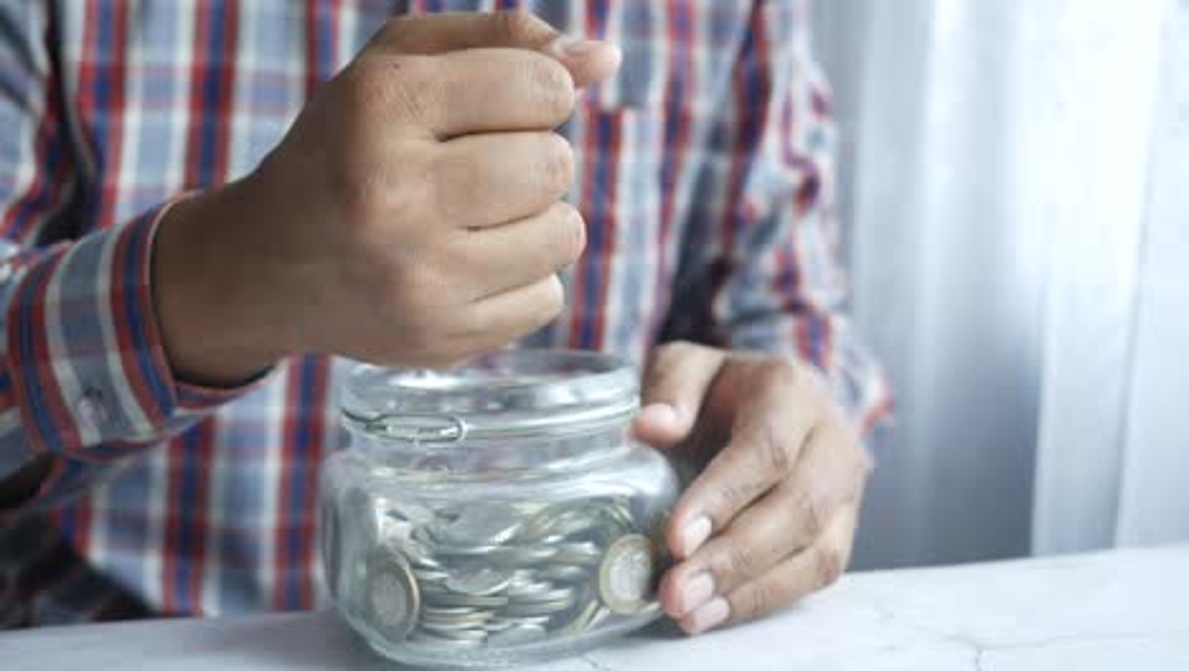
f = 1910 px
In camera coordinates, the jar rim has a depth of 56.5 cm.
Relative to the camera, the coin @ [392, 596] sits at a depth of 54.5 cm.
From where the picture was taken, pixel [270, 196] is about 55.2 cm away.
